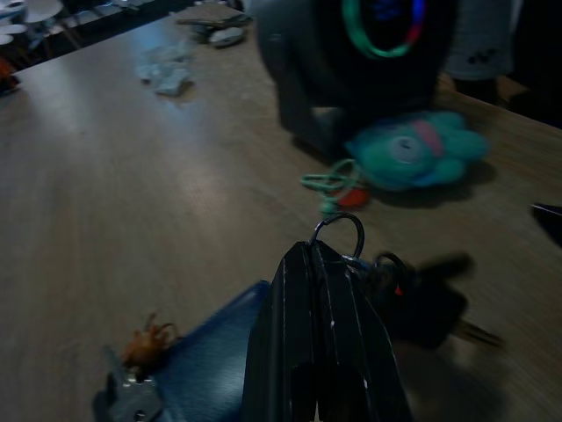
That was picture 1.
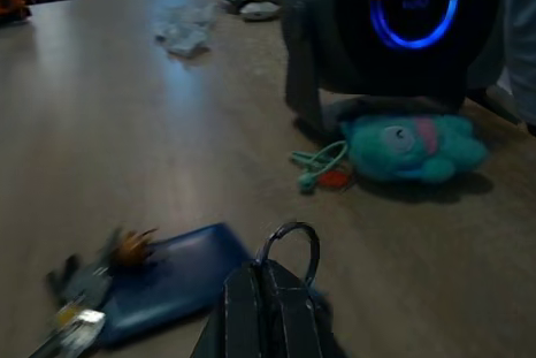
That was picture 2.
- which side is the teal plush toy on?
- Right
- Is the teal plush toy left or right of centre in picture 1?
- Right
